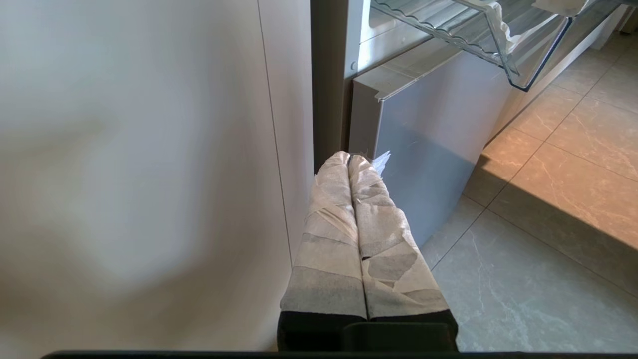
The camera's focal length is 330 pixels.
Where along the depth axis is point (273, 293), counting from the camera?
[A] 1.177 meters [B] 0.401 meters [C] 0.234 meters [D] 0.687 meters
[D] 0.687 meters
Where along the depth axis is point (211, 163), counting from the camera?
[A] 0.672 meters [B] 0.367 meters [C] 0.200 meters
[B] 0.367 meters
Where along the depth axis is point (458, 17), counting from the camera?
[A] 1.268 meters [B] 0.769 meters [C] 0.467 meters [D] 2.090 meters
[C] 0.467 meters
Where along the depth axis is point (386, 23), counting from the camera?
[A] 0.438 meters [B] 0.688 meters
[A] 0.438 meters
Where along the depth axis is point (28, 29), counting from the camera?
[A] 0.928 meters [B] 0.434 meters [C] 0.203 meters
[C] 0.203 meters
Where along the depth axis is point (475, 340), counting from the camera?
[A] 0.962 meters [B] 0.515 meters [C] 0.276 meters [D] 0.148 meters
[A] 0.962 meters
